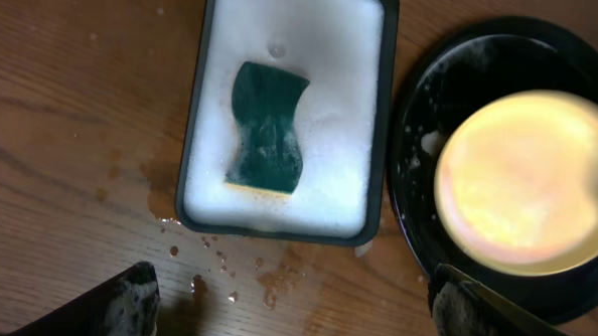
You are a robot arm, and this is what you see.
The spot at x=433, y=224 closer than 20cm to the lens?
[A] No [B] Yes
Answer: [A]
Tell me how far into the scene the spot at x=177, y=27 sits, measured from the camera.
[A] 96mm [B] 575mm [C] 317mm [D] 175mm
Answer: [C]
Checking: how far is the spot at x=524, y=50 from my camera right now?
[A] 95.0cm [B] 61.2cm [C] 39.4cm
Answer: [C]
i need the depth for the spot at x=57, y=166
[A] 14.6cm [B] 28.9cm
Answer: [B]
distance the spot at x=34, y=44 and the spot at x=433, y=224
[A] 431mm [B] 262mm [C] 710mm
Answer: [A]
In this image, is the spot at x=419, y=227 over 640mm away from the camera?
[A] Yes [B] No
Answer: [B]
